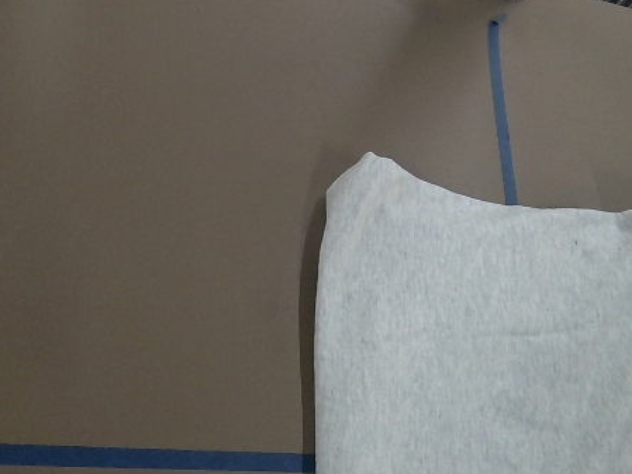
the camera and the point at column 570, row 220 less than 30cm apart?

No

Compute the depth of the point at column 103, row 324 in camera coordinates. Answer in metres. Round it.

About 0.35m

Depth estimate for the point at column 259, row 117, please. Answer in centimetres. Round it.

About 43cm

